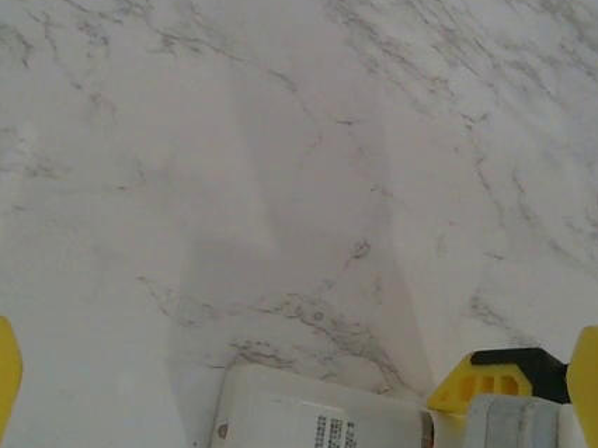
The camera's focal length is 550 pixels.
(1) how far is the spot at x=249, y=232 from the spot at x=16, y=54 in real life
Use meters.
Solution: Approx. 0.123 m.
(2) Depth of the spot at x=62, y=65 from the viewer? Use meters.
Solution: Approx. 0.223 m.
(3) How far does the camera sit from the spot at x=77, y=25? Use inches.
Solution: Approx. 9.1 in.
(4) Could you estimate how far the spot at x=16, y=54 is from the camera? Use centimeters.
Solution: Approx. 21.4 cm.
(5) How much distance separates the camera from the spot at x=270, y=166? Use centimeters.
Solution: Approx. 26.8 cm.
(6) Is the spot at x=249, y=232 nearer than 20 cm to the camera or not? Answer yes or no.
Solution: No.
